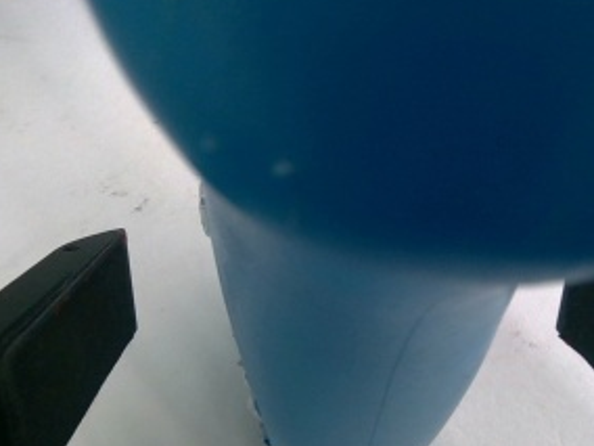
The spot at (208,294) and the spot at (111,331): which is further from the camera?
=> Probably the spot at (208,294).
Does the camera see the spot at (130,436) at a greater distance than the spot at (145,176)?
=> No.
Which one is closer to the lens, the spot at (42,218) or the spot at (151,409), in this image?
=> It's the spot at (151,409).
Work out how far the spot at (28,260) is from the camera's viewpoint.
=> The spot at (28,260) sits about 184 mm away.
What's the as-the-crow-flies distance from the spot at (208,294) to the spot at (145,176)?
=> Around 68 mm.
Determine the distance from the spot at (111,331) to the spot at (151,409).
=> Straight line: 83 mm.
